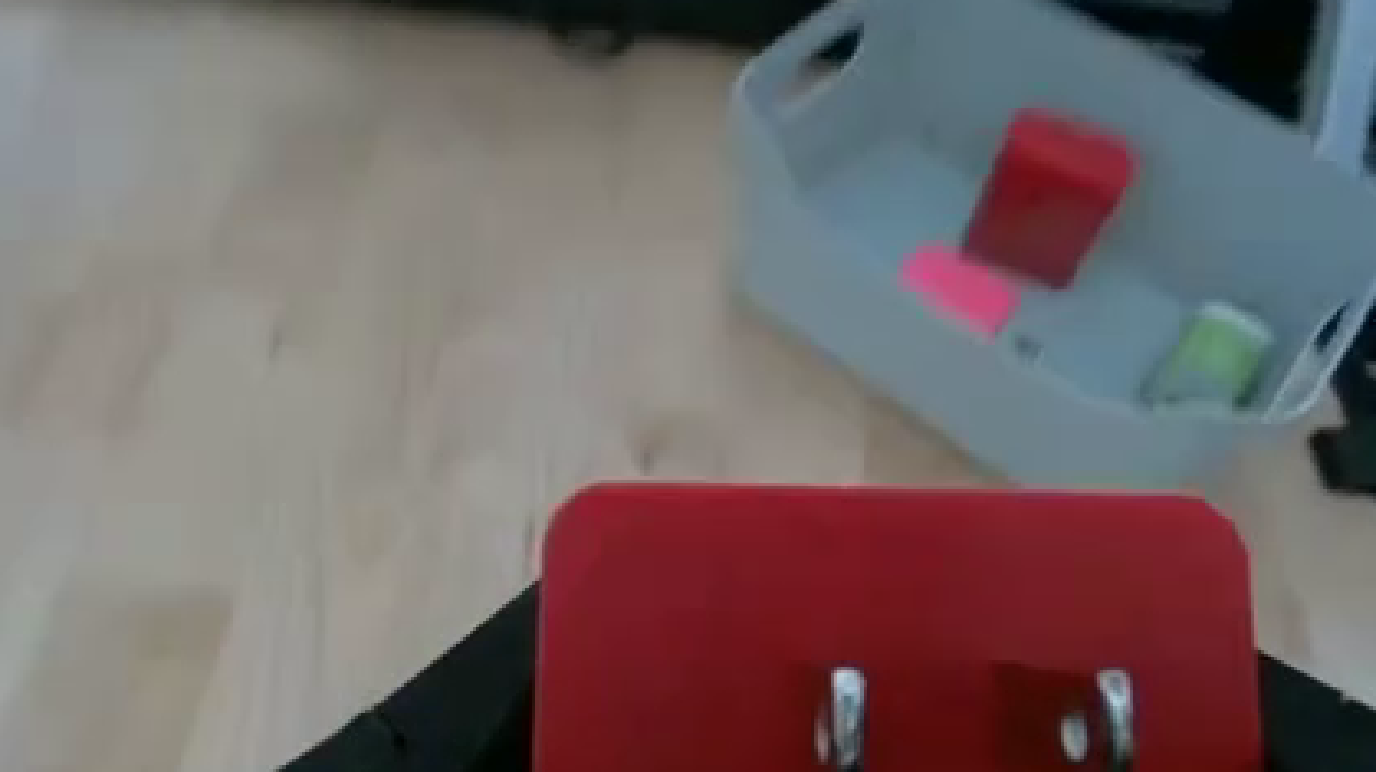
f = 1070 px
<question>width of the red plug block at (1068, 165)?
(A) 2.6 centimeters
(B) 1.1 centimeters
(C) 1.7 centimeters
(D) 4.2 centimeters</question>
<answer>(D) 4.2 centimeters</answer>
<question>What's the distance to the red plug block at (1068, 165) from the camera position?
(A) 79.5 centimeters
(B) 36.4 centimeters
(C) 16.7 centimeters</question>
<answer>(B) 36.4 centimeters</answer>
